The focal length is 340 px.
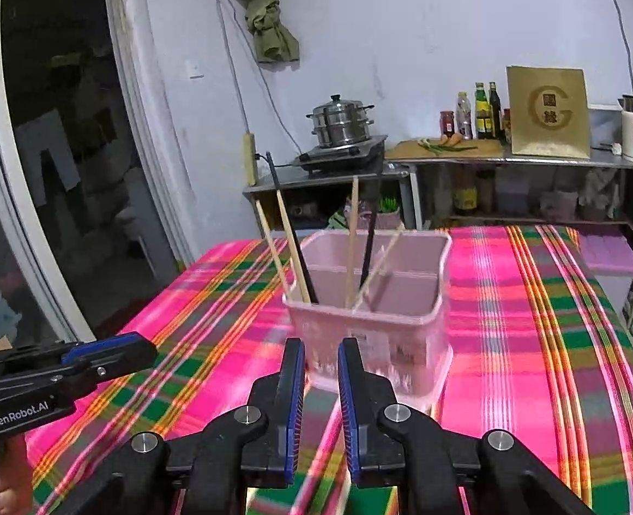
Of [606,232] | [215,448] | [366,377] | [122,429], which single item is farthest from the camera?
[606,232]

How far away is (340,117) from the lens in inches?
51.18

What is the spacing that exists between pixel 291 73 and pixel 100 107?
1.828 m

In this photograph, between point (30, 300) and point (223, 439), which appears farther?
point (30, 300)

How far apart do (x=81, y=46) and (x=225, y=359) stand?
116.04 inches

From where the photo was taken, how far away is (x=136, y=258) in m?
2.725

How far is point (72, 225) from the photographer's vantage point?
7.120 feet

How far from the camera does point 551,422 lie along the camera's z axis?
219 mm

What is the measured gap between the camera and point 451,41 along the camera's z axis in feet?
3.932

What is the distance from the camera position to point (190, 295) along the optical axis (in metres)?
0.607

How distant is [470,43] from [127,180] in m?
2.005

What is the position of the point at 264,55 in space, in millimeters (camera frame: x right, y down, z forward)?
(-265, -1032, 1483)

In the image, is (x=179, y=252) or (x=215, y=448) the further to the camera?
(x=179, y=252)

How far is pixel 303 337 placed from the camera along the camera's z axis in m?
0.324

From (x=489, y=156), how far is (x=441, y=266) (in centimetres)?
95.2

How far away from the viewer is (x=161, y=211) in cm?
138.2

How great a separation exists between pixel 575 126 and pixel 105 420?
137.8cm

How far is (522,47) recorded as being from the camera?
3.460 ft

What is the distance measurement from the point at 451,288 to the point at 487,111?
1186 millimetres

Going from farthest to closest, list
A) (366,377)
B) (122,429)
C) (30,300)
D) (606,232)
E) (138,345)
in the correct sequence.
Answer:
(606,232) > (30,300) > (122,429) > (138,345) > (366,377)

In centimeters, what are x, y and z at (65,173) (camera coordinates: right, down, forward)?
(-198.5, -67.9, 205.2)

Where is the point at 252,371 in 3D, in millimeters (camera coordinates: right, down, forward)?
(-78, 139, 387)

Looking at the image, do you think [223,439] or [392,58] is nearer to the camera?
[223,439]
